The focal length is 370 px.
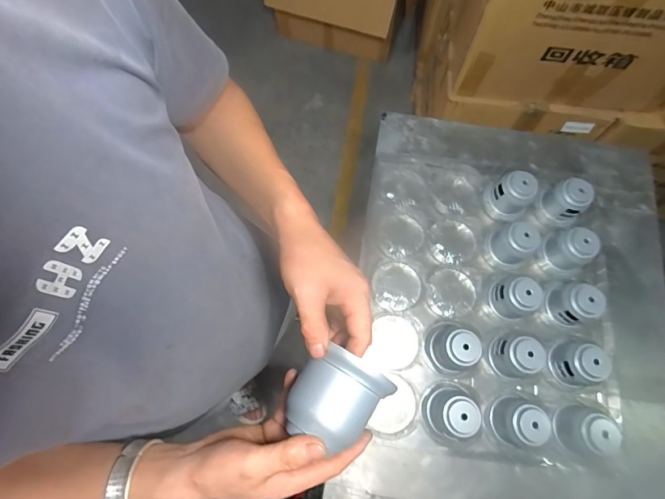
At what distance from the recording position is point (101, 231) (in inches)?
8.97

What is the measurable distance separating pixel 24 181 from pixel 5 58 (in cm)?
5.6

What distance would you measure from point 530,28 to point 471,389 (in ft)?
2.809

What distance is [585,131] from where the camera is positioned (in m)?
1.126

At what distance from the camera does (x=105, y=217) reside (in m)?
0.228

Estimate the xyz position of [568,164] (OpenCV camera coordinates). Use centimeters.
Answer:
(51.5, -18.6, 79.5)

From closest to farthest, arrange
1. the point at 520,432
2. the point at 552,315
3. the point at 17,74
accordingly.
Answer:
the point at 17,74, the point at 520,432, the point at 552,315

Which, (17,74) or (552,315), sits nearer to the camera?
(17,74)

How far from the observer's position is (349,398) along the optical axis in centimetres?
31.4

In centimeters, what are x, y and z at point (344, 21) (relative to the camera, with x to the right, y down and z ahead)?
(5.7, -112.4, 179.7)

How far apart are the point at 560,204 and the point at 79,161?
0.787 metres

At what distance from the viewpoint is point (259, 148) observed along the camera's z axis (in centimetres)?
38.4

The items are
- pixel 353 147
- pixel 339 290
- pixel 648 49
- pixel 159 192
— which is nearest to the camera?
pixel 159 192

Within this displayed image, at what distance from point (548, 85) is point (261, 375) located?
4.607 feet

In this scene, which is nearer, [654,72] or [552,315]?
[552,315]

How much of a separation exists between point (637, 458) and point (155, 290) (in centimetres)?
82.3

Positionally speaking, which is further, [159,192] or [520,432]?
[520,432]

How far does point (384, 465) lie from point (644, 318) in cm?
58.1

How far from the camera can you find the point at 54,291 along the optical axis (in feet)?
0.694

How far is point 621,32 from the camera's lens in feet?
2.794

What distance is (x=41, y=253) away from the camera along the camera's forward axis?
20.1cm

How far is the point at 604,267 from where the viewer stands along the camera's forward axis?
722 millimetres

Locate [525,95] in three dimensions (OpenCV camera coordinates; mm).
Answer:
(585, -467, 1108)
